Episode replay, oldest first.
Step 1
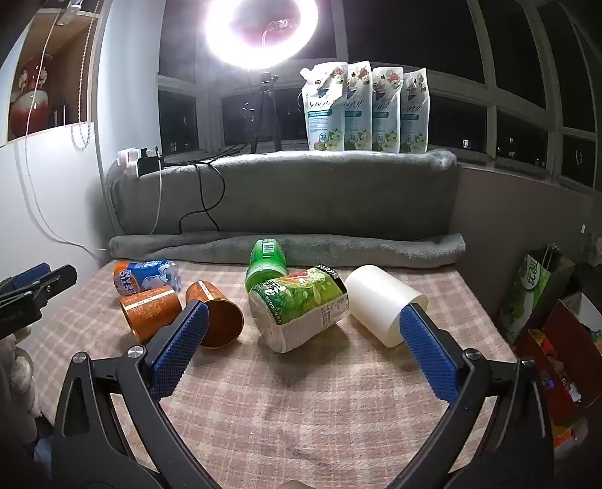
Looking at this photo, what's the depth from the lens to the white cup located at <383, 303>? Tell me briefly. Somewhere near 9.3 inches.
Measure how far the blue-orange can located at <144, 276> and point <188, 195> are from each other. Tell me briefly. Around 8.1 inches, point to point.
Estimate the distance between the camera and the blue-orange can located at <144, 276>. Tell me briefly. About 12.5 inches.
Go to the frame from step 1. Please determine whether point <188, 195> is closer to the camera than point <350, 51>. yes
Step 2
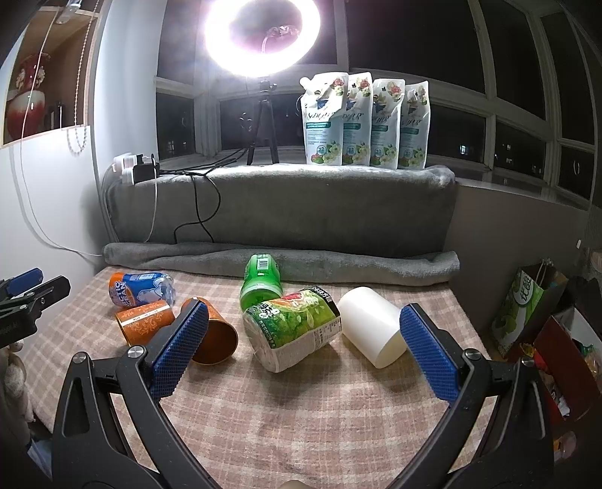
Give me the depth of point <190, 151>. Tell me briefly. Estimated at 42.1 inches.
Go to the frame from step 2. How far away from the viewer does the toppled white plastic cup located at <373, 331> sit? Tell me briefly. Its depth is about 9.3 inches.
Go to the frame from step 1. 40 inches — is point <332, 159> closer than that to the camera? yes
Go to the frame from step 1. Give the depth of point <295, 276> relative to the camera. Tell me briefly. Around 10.4 inches.
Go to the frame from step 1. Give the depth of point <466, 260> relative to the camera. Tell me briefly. Somewhere near 17.1 inches.
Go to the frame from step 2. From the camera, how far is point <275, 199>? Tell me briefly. Somewhere near 16.6 inches.
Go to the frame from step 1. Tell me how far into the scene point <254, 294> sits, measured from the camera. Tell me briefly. I'd estimate 9.5 inches.
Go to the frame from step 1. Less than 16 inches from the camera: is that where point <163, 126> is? no
